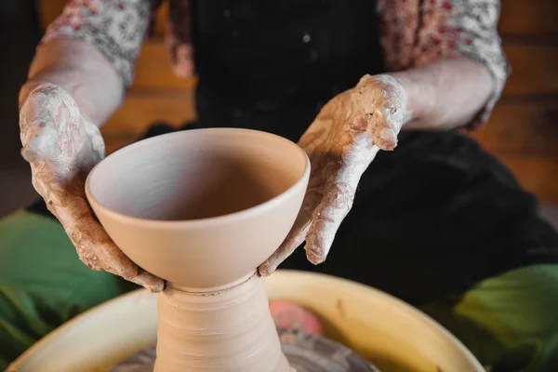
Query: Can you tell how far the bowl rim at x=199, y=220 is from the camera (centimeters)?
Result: 57
